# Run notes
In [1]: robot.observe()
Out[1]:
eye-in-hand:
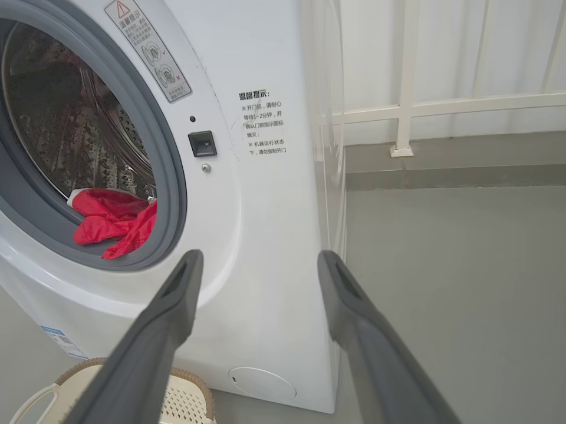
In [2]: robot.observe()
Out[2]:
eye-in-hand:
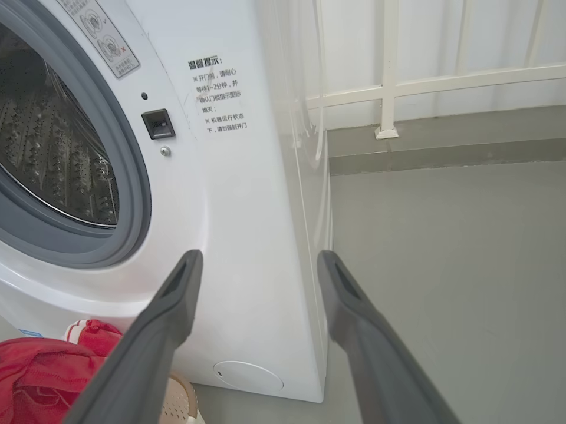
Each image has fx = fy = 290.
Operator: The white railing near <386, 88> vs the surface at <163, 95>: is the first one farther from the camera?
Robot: Yes
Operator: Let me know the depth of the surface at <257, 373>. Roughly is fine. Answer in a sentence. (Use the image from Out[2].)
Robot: Measured from the camera, the surface at <257, 373> is 0.38 m away.
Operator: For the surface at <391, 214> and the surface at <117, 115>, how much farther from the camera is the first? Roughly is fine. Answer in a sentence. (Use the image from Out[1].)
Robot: Seen from the camera, the surface at <391, 214> lies further off than the surface at <117, 115> by about 0.27 m.
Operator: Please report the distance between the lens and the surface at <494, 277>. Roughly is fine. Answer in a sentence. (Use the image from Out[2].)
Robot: The image puts the surface at <494, 277> at a depth of 0.57 m.
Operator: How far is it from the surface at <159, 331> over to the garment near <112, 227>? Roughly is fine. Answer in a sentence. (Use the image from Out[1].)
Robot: In the real scene, the surface at <159, 331> and the garment near <112, 227> are separated by 0.38 m, point to point.
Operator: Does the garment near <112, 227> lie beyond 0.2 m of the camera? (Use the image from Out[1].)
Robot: Yes
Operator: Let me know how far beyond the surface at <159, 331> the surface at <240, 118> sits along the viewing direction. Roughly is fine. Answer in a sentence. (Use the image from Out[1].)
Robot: Taking the surface at <159, 331> as the reference, the surface at <240, 118> is farther away by 0.13 m.
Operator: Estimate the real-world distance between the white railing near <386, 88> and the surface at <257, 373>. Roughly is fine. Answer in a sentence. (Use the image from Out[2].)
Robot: From the white railing near <386, 88> to the surface at <257, 373> it is 0.78 m.
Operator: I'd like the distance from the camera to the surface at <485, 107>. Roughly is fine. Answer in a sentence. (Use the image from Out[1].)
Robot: The surface at <485, 107> lies at roughly 0.84 m from the camera.
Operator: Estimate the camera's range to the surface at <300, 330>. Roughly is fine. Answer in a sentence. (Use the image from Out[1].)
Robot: The distance between the lens and the surface at <300, 330> is 0.31 m.
